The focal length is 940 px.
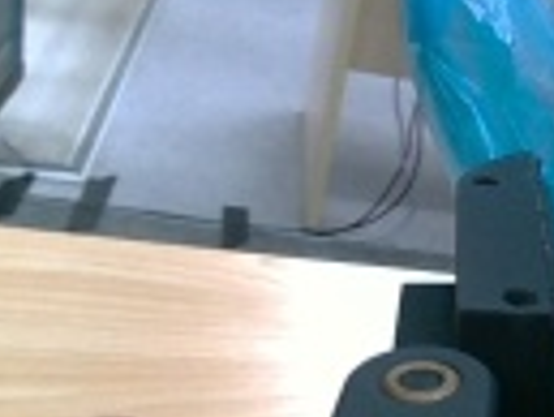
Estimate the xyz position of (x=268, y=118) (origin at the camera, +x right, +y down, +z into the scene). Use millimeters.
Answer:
(-9, -203, 2143)

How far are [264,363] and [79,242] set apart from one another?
120 millimetres

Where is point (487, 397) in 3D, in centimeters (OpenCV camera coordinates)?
(1.5, 1.4, 6.6)

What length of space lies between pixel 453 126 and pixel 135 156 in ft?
5.869

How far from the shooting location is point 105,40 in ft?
7.858

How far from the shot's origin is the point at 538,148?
12.0cm

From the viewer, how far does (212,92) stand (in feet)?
7.295

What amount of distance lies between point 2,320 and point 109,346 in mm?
46

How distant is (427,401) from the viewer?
6.7 centimetres

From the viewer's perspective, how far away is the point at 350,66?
5.352 ft

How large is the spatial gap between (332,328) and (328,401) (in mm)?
50

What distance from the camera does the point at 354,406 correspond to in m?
0.067

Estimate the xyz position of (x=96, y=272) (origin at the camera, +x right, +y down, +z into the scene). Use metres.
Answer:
(-0.080, 0.029, 0.459)

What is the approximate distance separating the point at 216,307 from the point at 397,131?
5.745ft

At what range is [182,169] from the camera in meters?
1.889

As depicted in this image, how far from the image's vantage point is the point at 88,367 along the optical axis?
402 mm

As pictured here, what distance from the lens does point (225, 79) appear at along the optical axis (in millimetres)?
2298
